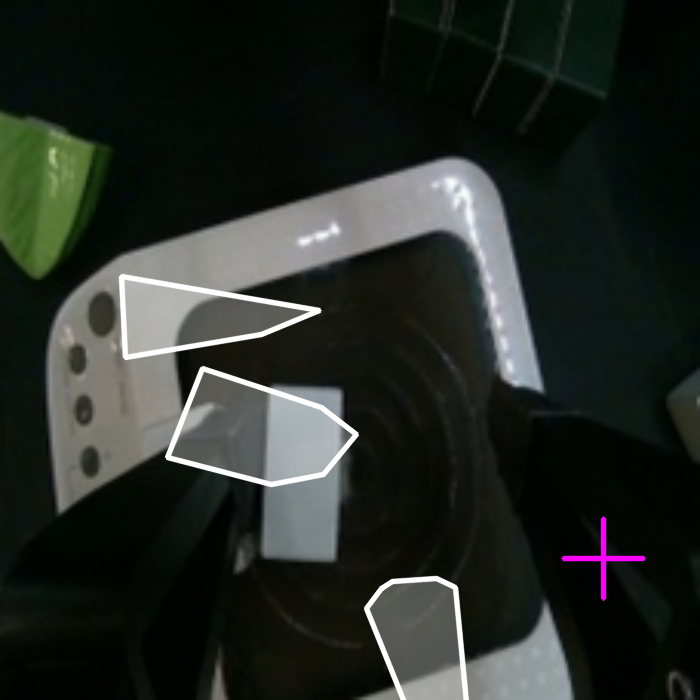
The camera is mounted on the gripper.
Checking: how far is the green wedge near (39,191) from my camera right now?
17.5 centimetres.

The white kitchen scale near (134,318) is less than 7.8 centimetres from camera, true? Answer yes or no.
No.

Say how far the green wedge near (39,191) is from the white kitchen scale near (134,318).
4.8 centimetres.

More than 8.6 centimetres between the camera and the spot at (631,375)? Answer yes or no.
Yes.

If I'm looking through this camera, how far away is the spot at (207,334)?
17.9 centimetres.

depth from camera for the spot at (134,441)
17.4 centimetres.

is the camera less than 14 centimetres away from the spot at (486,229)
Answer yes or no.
No.

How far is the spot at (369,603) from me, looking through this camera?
17.2 centimetres.

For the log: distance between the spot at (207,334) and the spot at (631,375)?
16.6 centimetres.

